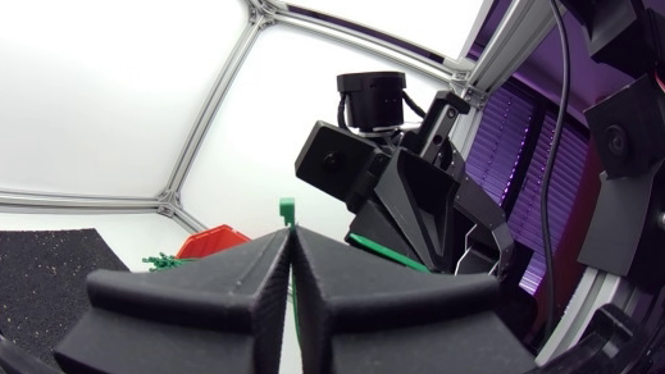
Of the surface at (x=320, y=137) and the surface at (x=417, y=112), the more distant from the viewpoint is the surface at (x=417, y=112).
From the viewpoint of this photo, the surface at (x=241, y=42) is 33.3 in away.
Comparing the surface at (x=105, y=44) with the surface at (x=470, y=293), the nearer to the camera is the surface at (x=470, y=293).
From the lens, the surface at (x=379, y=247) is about 5.9 in away.
